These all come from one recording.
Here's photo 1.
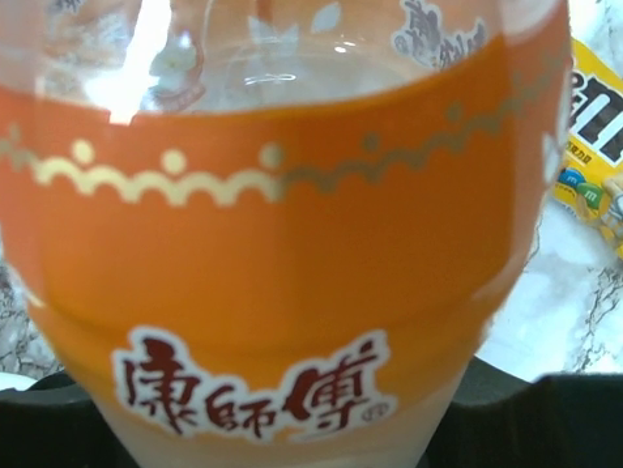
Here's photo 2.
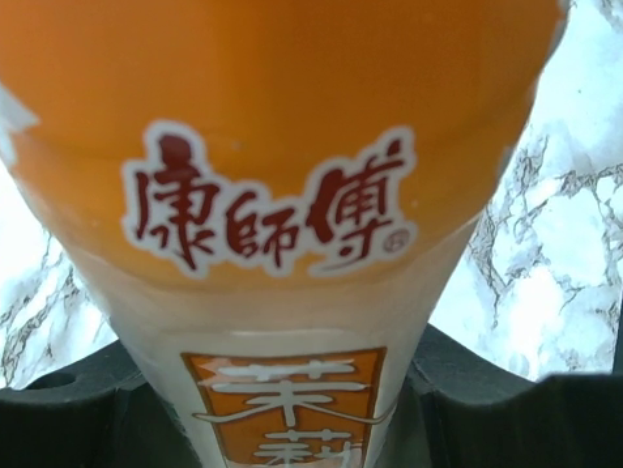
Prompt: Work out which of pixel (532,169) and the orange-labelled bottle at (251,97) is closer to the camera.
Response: the orange-labelled bottle at (251,97)

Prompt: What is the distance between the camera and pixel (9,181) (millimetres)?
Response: 333 millimetres

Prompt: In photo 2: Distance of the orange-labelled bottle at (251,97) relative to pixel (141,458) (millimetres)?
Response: 60 millimetres

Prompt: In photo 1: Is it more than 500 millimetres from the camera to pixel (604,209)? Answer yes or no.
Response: no

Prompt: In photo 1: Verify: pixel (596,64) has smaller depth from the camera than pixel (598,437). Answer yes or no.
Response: no

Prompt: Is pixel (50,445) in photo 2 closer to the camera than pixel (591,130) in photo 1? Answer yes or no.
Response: yes

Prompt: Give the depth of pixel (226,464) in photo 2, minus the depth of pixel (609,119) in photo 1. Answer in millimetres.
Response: -120 millimetres

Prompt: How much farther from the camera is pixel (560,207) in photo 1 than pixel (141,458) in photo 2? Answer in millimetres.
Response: 161 millimetres

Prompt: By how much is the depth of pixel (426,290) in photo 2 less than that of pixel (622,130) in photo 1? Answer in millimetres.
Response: 144 millimetres

